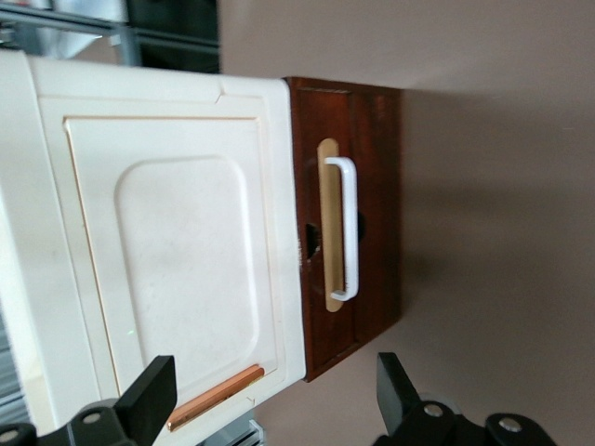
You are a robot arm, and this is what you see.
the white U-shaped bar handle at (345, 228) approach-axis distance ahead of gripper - 24.7 centimetres
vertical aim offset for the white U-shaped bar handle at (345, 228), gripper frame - 1.2 centimetres up
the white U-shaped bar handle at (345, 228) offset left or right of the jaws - 6.4 centimetres to the right
